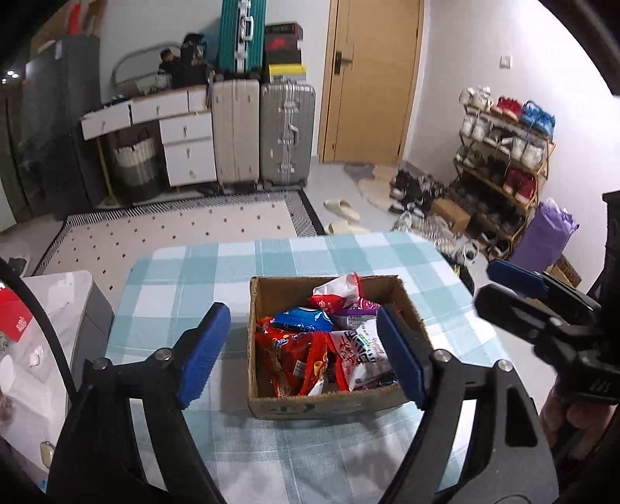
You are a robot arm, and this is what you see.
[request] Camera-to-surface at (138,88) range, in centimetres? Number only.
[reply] 123.7
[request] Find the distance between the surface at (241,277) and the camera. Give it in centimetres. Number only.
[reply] 42.9
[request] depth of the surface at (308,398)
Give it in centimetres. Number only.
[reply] 18.1
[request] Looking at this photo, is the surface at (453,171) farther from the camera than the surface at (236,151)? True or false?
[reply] true
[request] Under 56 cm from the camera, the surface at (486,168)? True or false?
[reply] false
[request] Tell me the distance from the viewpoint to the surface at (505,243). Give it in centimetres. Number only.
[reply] 114.9
